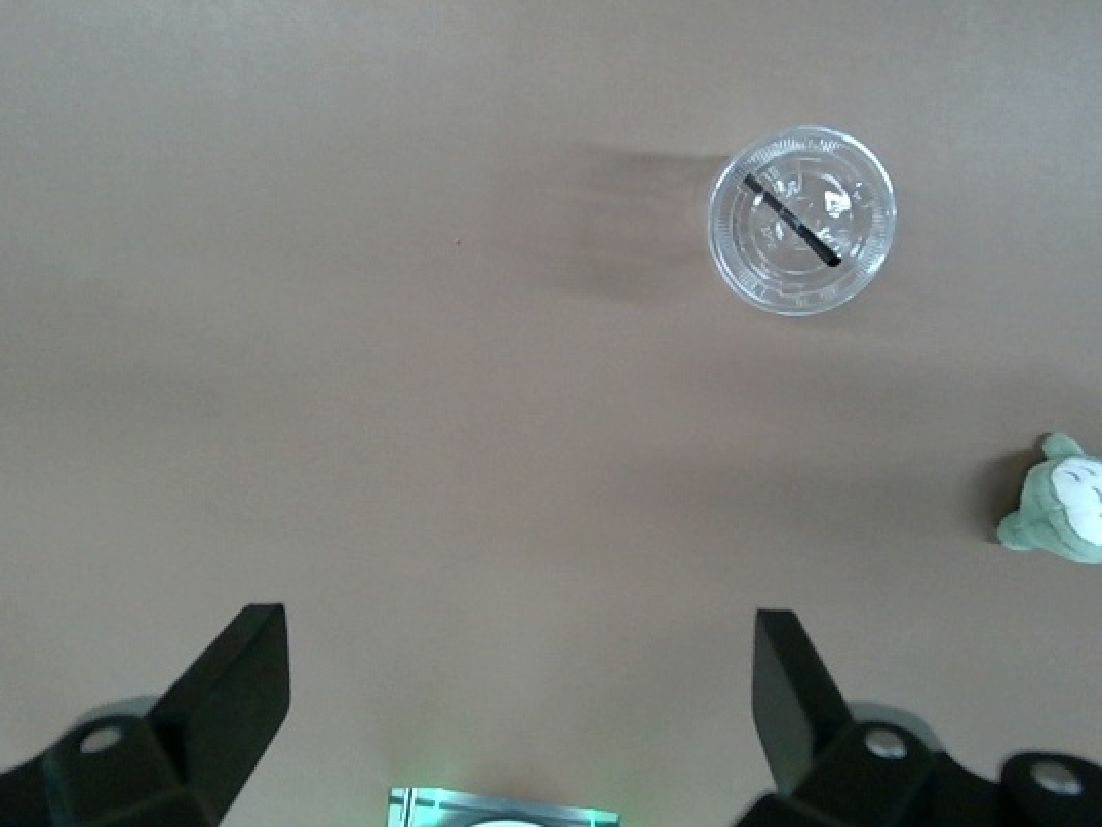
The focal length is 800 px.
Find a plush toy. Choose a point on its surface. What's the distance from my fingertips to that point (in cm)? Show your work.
Where the fingertips would meet: at (529, 628), depth ≈ 16.4 cm
Plush toy: at (1090, 509), depth ≈ 54.3 cm
Ahead = object depth − fingertip depth = 54.3 − 16.4 = 37.9 cm
Right of the fingertips ≈ 36.2 cm
Down from the fingertips ≈ 5.8 cm
Distance = √(ahead² + right² + down²) = √(37.9² + 36.2² + 5.8²) = 52.7 cm
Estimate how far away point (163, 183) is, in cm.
54.3
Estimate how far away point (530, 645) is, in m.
0.637
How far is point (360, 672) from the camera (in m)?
0.643
